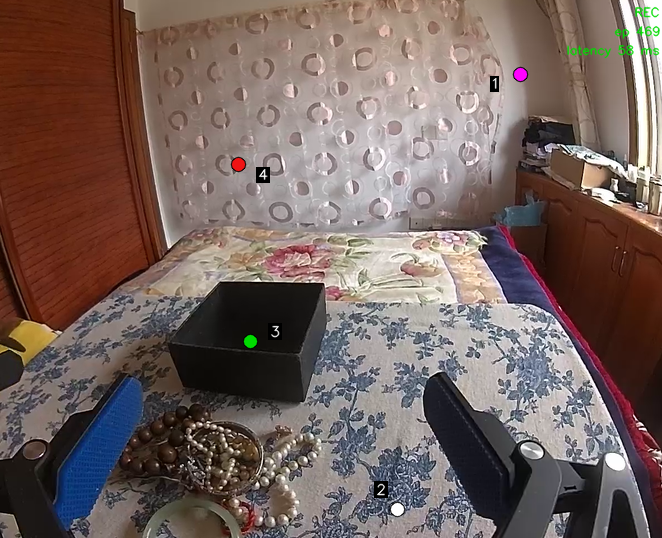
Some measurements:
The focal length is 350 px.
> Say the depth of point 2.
about 0.193 meters
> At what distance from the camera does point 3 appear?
about 0.376 meters
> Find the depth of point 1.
about 1.754 meters
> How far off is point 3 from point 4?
about 2.024 meters
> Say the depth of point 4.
about 2.171 meters
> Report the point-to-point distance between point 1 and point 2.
about 2.450 meters
